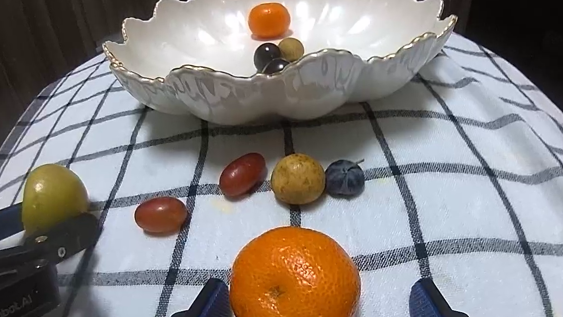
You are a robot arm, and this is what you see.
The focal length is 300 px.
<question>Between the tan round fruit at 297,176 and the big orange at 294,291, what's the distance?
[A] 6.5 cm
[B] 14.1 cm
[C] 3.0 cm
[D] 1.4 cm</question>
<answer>[A] 6.5 cm</answer>
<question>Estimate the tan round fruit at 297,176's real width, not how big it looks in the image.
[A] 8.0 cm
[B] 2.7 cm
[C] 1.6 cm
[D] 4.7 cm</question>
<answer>[B] 2.7 cm</answer>
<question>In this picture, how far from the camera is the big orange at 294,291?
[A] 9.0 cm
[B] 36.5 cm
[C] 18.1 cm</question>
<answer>[A] 9.0 cm</answer>
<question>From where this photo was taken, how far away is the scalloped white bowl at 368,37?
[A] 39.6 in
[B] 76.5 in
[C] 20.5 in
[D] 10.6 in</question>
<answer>[D] 10.6 in</answer>
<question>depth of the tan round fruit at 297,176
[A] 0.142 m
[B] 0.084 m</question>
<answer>[A] 0.142 m</answer>
